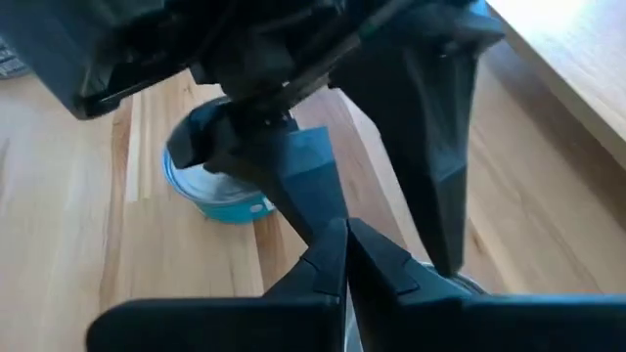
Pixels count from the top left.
The estimated depth of the spot at (320,142) from the camera is 153 mm.
The camera sees the spot at (383,291) at a depth of 64 mm.
Measured from the camera, the farther of the spot at (574,84) and the spot at (95,73) is the spot at (574,84).
The spot at (187,173) sits 189 mm from the camera.
The actual distance between the spot at (95,73) and the spot at (558,130) is close to 270 mm.
The spot at (558,130) is at a depth of 226 mm.
Relative to the camera, the spot at (261,208) sits at a depth of 199 mm.
